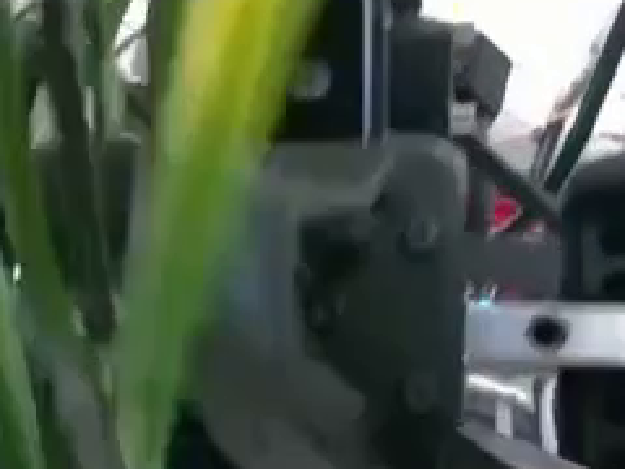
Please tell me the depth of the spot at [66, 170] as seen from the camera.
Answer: 8.0 cm.
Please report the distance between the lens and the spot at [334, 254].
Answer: Looks like 13.4 cm.
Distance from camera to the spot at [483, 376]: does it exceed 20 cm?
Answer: no
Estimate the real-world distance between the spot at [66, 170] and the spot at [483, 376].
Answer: The distance is about 9.3 cm.
